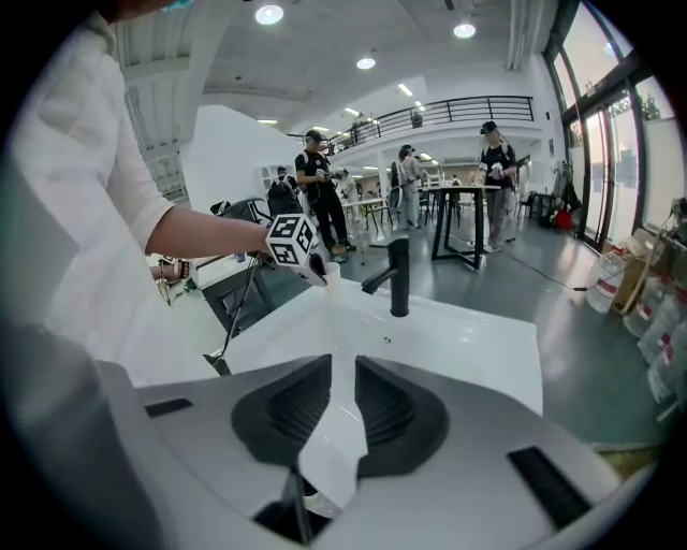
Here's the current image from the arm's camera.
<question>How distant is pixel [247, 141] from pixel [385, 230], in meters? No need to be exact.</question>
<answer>About 3.42 m</answer>
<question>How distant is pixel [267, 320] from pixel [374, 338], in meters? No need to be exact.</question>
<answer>About 0.28 m</answer>
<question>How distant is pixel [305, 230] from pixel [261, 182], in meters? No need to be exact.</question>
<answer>About 3.66 m</answer>
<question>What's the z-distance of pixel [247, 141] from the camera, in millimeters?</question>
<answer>About 2490 mm</answer>
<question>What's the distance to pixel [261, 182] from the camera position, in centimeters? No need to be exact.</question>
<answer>About 294 cm</answer>
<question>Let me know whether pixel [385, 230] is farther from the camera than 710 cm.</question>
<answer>Nope</answer>
